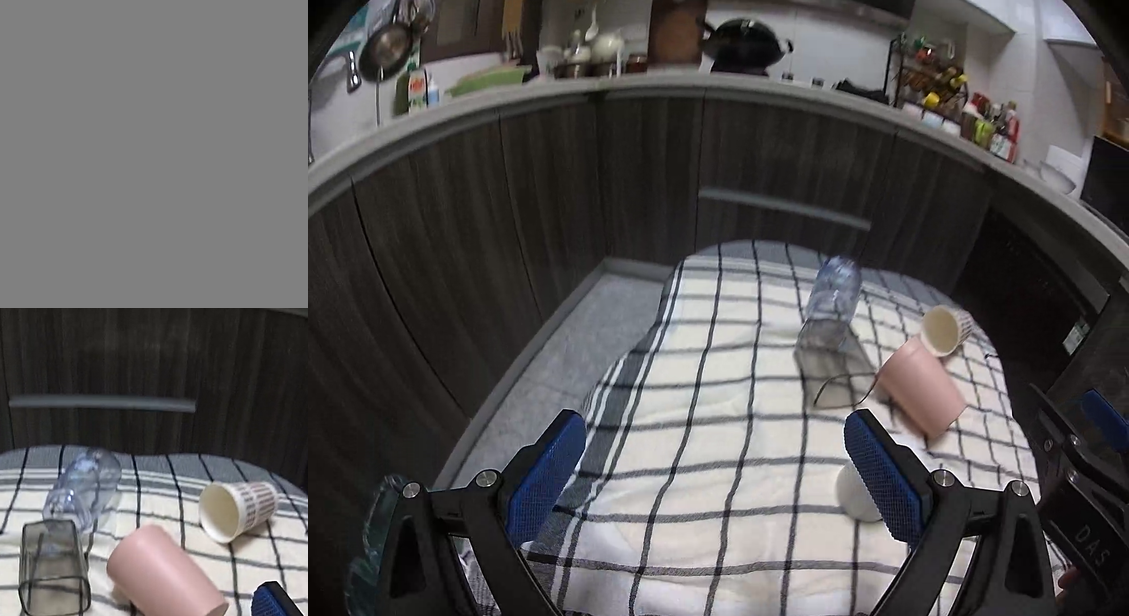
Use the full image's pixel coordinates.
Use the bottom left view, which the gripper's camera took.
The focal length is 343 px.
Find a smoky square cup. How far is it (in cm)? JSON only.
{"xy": [54, 577], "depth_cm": 29.0}
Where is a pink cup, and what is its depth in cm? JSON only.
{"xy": [166, 591], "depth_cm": 28.4}
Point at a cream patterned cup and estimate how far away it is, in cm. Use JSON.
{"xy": [238, 507], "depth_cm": 37.5}
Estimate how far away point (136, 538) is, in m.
0.316
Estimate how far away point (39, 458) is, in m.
0.587
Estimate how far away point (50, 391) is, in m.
1.011
